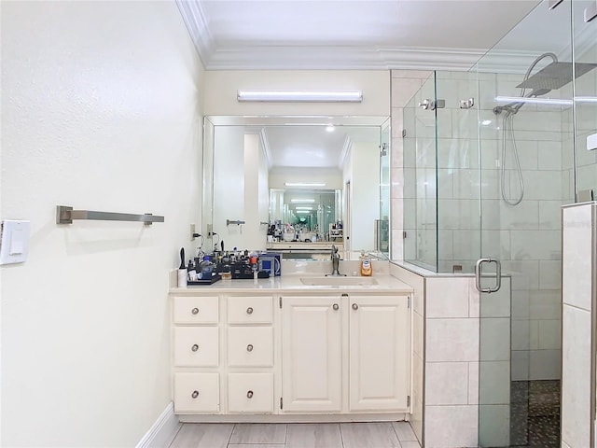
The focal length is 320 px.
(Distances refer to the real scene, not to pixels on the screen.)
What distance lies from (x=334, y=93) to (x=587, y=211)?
1918 mm

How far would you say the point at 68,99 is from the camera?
105 centimetres

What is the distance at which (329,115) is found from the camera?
2588 mm

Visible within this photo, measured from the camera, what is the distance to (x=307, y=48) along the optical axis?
2479 mm

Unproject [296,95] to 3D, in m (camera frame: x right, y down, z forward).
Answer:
(-0.02, -1.01, 2.53)

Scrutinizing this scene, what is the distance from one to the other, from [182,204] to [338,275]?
50.9 inches

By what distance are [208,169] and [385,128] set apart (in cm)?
150

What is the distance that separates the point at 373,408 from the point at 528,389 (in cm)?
83

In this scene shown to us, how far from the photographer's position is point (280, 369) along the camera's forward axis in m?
1.97

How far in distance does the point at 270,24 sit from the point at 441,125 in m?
1.36

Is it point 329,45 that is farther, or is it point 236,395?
point 329,45

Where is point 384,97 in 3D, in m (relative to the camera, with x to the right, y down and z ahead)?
(0.69, -1.02, 2.58)

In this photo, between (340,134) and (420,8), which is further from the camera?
(340,134)

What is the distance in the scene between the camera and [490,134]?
79.3 inches

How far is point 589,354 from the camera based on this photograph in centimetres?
100

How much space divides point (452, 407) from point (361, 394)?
1.67 ft

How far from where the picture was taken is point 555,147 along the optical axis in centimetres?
171

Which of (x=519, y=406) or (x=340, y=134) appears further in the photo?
(x=340, y=134)

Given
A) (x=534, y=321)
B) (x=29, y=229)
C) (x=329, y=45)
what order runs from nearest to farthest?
(x=29, y=229) → (x=534, y=321) → (x=329, y=45)

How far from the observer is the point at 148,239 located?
164 centimetres

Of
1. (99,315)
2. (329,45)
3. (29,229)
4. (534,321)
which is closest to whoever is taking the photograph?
(29,229)

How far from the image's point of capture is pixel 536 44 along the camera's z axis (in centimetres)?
173

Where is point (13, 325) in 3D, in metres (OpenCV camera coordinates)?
(-0.77, 0.27, 0.87)
